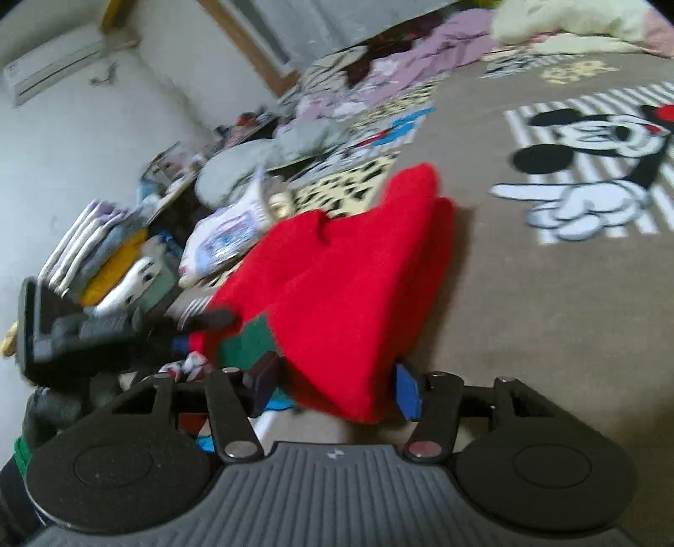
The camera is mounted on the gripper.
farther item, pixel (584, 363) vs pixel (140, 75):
Pixel (140, 75)
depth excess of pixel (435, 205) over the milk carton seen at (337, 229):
Not in the image
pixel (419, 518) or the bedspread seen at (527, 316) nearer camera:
Pixel (419, 518)
